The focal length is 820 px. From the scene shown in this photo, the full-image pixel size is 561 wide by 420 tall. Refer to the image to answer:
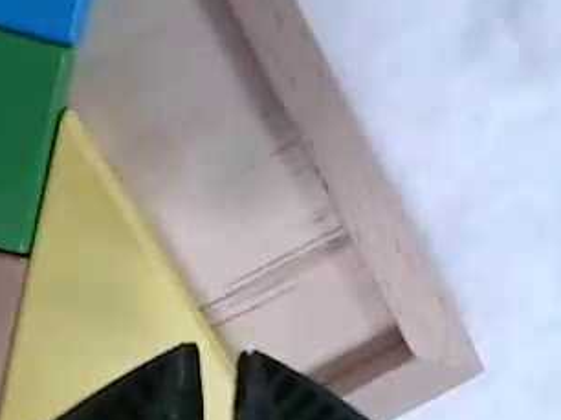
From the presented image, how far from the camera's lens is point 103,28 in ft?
0.451

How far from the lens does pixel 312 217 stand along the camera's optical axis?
5.86 inches

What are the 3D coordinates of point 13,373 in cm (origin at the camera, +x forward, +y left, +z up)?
(14.7, 4.8, -3.0)

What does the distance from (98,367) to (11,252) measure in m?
0.026

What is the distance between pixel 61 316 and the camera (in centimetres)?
14.4

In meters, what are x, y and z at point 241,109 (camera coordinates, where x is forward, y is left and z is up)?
(0.143, 0.007, 0.017)

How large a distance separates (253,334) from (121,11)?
62 millimetres

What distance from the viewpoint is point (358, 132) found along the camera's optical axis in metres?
0.144

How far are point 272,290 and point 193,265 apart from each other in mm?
15

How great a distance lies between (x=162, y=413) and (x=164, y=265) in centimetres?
4.0

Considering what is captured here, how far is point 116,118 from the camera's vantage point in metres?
0.142

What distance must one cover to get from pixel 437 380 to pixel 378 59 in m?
0.062

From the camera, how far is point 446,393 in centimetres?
16.2

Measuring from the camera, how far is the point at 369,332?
0.156m

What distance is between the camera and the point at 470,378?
0.526 feet

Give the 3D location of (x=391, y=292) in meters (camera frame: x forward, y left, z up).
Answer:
(0.154, -0.021, -0.015)

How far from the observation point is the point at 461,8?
143mm

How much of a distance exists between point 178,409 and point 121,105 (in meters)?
0.055
